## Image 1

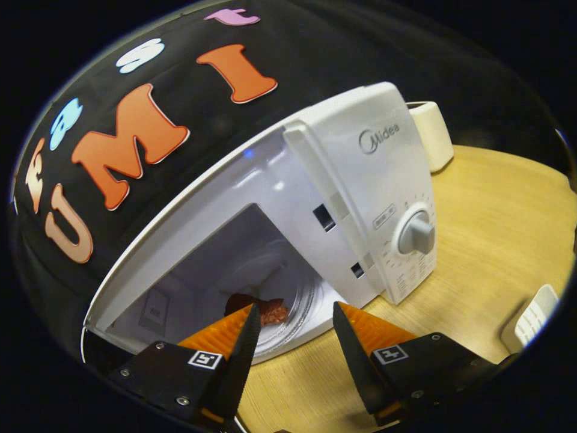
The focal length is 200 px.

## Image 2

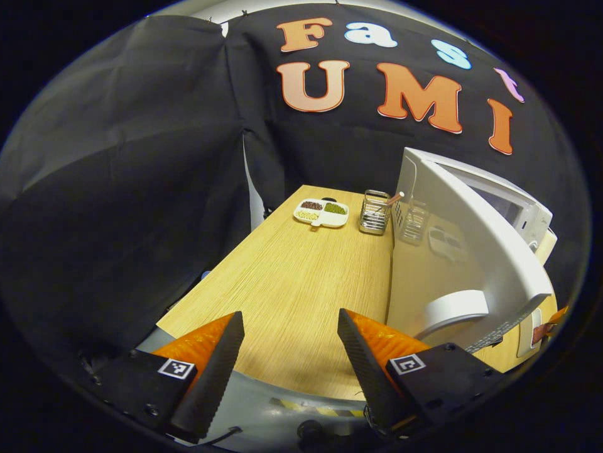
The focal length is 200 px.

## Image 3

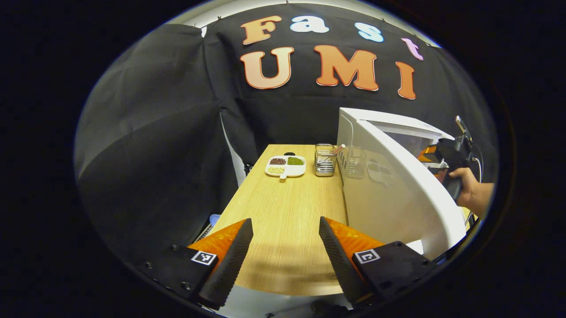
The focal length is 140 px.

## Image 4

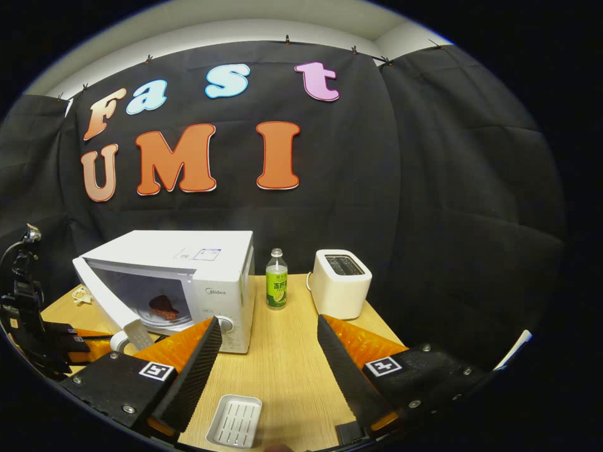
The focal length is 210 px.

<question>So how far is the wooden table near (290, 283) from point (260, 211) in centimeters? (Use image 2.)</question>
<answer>I'd say 84.9 cm.</answer>
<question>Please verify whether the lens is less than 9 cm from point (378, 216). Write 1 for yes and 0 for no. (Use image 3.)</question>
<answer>0</answer>
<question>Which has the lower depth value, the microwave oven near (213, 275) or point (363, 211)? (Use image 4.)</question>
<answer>The microwave oven near (213, 275), I think.</answer>
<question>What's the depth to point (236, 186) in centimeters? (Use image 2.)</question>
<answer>About 94.6 cm.</answer>
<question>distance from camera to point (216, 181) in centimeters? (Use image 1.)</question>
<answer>9.7 cm, roughly.</answer>
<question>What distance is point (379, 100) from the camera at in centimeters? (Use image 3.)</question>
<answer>62.2 cm.</answer>
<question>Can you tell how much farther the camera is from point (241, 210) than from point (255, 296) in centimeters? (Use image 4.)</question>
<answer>It's 14.9 cm deeper.</answer>
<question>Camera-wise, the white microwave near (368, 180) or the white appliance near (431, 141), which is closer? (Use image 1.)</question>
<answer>The white microwave, it seems.</answer>
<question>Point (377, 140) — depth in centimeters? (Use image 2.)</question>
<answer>Looks like 73.9 cm.</answer>
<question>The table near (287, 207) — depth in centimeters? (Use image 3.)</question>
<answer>That's 39.6 cm.</answer>
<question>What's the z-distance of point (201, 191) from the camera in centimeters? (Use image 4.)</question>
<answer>68.9 cm, roughly.</answer>
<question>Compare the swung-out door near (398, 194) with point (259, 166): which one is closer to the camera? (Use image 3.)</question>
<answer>The swung-out door near (398, 194) is in front.</answer>
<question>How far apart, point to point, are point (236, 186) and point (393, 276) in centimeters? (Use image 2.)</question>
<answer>Close to 84.3 cm.</answer>
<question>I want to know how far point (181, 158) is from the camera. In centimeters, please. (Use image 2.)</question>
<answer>I'd say 58.5 cm.</answer>
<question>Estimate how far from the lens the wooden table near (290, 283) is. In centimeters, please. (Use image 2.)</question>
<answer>Around 37.2 cm.</answer>
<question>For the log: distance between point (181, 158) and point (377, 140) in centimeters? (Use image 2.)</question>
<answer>77.5 cm</answer>
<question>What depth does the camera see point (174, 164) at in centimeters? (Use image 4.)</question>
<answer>63.8 cm.</answer>
